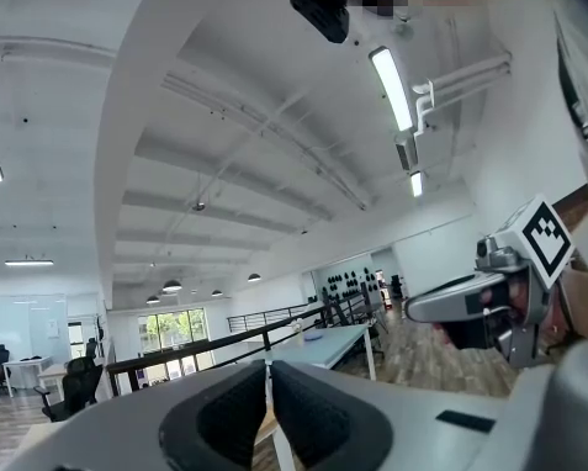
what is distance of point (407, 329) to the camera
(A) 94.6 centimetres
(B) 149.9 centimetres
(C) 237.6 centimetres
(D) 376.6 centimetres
D
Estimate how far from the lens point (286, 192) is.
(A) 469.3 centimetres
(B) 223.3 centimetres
A
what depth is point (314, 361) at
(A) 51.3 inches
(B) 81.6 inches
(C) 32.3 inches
A
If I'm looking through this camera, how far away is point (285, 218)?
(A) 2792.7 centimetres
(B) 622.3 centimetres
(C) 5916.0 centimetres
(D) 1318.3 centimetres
B
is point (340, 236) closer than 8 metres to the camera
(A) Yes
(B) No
A
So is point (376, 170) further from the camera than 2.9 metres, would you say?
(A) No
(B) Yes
B
